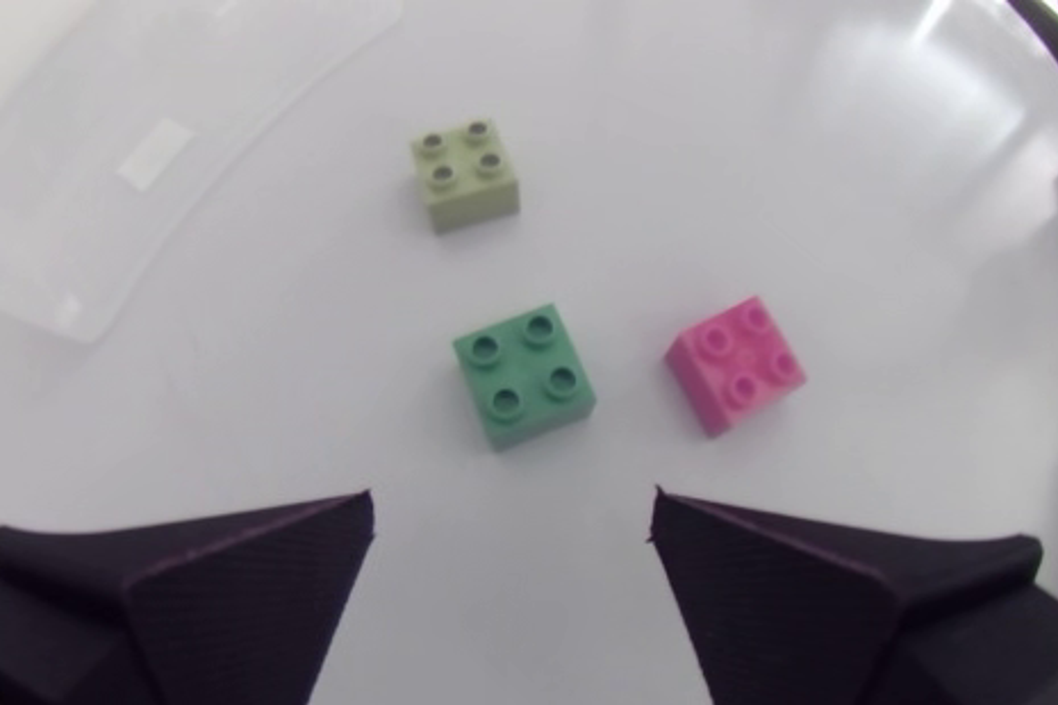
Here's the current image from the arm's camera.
<question>I'm wondering whether the yellow-green brick at [465, 173] is less wide than 2 inches.</question>
<answer>Yes.</answer>
<question>For a 0.5 inches opening, is the green brick at [526, 374] narrow enough?</question>
<answer>No.</answer>
<question>Say how far the yellow-green brick at [465, 173] is from the red brick at [736, 362]. Answer in inches.</question>
<answer>4.1 inches.</answer>
<question>What depth does the camera see the red brick at [736, 362] at in inches?</question>
<answer>5.5 inches.</answer>
